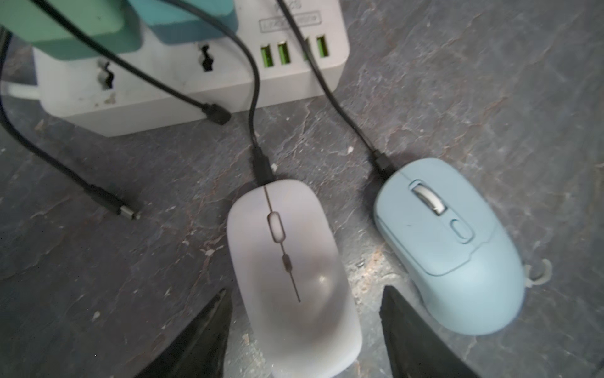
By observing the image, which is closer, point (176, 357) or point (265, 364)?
point (176, 357)

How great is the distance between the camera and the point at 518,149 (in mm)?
155

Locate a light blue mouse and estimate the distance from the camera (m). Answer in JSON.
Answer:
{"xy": [447, 245], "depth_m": 0.111}

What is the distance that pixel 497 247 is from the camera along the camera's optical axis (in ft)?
0.360

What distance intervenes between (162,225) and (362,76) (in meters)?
0.160

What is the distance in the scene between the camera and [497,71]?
0.522 feet

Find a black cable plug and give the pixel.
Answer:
[261,165]

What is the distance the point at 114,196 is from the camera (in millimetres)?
123

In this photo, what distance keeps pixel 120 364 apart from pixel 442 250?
0.191 meters

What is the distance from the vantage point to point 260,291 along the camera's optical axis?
4.32 inches

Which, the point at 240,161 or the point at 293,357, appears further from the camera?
the point at 240,161

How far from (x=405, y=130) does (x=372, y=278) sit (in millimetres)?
97

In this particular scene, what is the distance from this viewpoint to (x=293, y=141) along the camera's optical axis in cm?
14.1

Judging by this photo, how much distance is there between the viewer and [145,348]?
12.3 cm

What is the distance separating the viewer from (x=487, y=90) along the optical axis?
157 millimetres

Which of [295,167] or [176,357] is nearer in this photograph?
[176,357]

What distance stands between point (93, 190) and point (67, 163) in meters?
0.029

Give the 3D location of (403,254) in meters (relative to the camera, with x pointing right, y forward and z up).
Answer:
(0.055, 0.118, -0.037)

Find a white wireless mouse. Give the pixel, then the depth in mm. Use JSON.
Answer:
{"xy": [287, 261], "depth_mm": 112}

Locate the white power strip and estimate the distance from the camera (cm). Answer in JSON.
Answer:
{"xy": [196, 75], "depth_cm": 10.8}

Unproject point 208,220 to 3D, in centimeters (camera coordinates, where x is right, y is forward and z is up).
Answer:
(-6.0, 13.2, -2.2)
